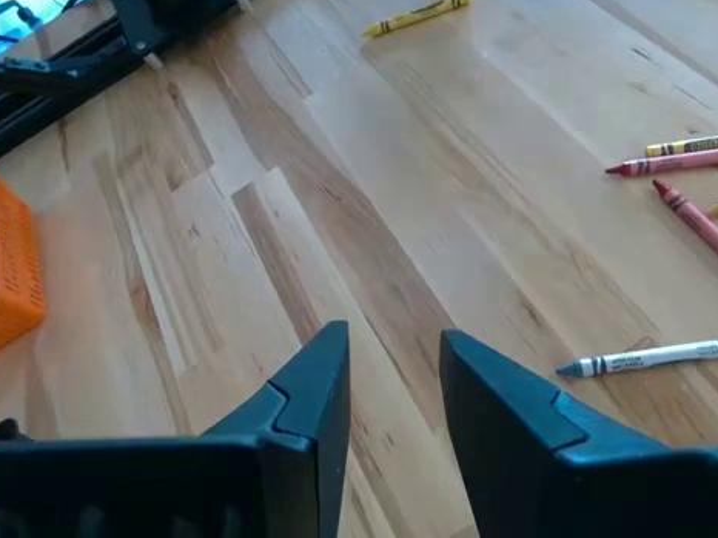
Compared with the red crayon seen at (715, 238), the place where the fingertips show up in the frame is lower.
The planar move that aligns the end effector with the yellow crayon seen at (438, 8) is 5.3 centimeters right and 10.7 centimeters up.
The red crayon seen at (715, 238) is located 24.6 centimeters from the end effector's fingertips.
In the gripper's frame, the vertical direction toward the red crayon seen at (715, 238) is down.
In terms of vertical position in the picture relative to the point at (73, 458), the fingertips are further up.
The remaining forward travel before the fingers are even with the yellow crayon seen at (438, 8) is 36.4 centimeters.
